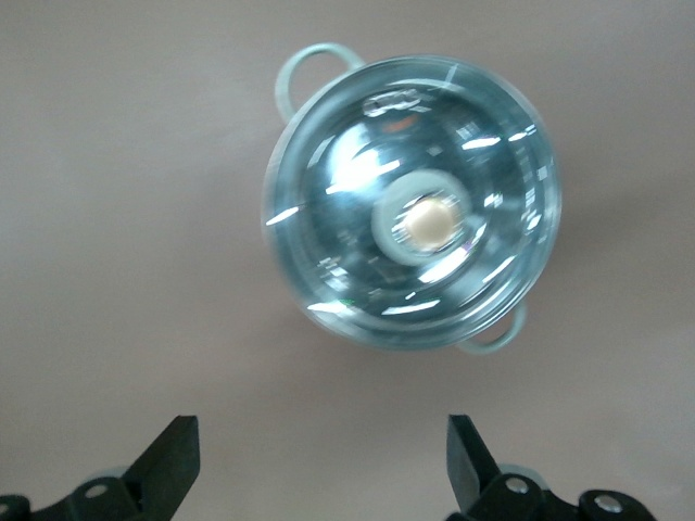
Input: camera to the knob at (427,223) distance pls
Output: Estimated at 28.3 centimeters.
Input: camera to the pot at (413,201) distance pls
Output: Estimated at 28.8 centimeters.
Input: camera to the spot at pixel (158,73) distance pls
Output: Estimated at 42.1 centimeters.
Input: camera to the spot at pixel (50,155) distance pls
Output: Estimated at 43.2 centimeters.
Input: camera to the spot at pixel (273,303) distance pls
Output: Estimated at 48.9 centimeters.
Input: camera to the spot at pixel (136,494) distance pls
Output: Estimated at 11.0 centimeters.
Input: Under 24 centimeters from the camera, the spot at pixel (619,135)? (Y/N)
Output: N.
